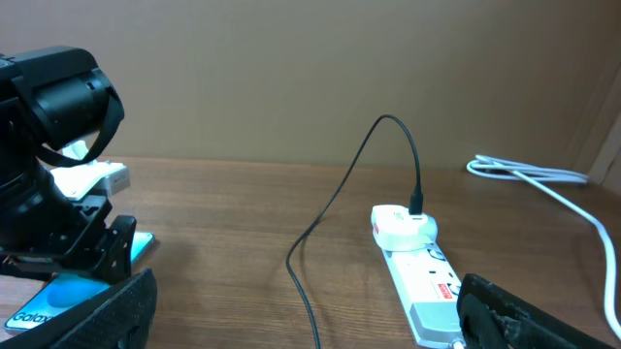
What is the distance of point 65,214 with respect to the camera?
261 millimetres

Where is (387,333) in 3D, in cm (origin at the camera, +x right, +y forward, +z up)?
(7.5, 29.3, -14.9)

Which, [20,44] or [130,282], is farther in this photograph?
[20,44]

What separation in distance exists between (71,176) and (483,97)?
0.631 m

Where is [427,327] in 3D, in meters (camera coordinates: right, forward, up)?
(0.105, 0.275, -0.135)

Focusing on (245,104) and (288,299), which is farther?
(245,104)

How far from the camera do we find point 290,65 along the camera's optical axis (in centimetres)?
56.3

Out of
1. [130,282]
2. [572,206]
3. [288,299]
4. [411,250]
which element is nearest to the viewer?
[130,282]

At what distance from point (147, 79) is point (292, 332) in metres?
0.521

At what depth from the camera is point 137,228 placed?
430 mm

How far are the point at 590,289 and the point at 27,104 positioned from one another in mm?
556

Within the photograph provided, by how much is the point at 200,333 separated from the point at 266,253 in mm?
123

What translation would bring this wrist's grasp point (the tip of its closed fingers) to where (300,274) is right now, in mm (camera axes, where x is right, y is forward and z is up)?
(-8, 263, -81)

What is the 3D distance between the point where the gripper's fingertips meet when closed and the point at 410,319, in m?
0.250

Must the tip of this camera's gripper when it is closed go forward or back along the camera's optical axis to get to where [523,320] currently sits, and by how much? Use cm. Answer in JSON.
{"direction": "back", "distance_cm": 2.7}

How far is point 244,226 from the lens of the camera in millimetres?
442

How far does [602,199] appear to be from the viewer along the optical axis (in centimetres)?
54.0

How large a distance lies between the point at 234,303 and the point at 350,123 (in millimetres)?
400

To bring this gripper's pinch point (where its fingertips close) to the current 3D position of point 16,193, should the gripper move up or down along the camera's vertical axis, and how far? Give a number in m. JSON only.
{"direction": "up", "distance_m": 0.020}

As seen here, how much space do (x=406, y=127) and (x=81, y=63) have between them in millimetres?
502

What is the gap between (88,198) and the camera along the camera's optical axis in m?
0.286

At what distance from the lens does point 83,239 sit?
259mm

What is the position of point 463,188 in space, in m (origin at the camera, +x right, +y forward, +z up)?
(0.280, 0.563, -0.027)

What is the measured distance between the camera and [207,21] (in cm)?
53.6

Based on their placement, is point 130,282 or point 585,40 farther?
point 585,40

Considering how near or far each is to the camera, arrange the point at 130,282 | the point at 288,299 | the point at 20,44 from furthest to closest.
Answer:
the point at 20,44, the point at 288,299, the point at 130,282

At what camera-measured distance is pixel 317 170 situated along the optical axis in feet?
2.014
